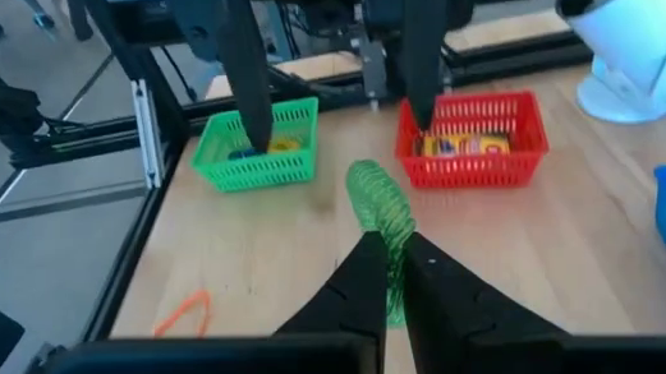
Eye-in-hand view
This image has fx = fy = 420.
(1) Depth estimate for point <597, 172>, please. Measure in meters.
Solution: 0.428 meters
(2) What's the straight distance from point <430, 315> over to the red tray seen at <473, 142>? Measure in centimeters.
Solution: 44.5 centimeters
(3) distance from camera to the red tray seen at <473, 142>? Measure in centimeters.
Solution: 48.7 centimeters
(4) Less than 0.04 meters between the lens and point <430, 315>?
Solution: no
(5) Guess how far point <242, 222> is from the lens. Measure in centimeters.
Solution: 49.7 centimeters
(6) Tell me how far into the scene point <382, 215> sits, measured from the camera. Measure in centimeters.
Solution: 10.9 centimeters
